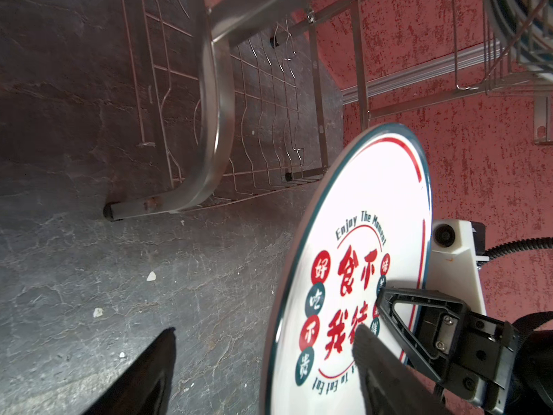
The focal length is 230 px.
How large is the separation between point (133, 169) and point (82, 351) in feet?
0.471

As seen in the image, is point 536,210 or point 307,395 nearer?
point 307,395

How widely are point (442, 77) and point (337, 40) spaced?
1.100ft

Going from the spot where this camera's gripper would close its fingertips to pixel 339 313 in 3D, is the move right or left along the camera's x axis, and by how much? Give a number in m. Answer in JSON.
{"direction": "right", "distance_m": 0.042}

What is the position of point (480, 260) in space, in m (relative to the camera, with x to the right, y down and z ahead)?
(0.193, 0.047, 0.231)

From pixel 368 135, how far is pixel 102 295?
0.743 ft

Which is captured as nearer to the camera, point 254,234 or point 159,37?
point 159,37

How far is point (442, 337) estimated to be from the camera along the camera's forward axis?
7.93 inches

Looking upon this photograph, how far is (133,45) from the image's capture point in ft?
0.705

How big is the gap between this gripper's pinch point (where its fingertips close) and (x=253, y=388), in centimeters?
31.6

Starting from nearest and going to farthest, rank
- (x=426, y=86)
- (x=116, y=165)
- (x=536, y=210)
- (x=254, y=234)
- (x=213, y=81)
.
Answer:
(x=213, y=81), (x=116, y=165), (x=254, y=234), (x=536, y=210), (x=426, y=86)

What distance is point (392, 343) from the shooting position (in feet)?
0.662

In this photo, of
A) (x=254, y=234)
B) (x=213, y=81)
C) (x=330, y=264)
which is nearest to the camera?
(x=213, y=81)

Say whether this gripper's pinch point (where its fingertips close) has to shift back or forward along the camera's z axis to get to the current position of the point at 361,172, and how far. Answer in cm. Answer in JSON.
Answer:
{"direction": "forward", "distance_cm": 3.2}

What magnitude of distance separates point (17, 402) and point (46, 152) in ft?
0.516

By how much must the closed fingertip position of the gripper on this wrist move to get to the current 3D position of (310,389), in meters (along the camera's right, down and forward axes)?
(0.022, 0.039, 0.027)

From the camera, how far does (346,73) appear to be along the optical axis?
2.378ft

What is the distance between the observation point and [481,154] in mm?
630

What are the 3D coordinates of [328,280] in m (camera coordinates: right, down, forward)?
(0.027, 0.036, 0.124)

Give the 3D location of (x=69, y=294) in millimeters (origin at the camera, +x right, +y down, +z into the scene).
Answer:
(-157, 61, 169)

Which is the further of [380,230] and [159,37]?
[159,37]

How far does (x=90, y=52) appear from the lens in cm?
18.5

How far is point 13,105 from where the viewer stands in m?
0.147

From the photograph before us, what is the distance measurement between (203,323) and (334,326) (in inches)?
7.50

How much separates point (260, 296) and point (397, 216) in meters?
0.249

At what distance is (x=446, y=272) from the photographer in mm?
232

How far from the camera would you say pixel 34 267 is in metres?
0.153
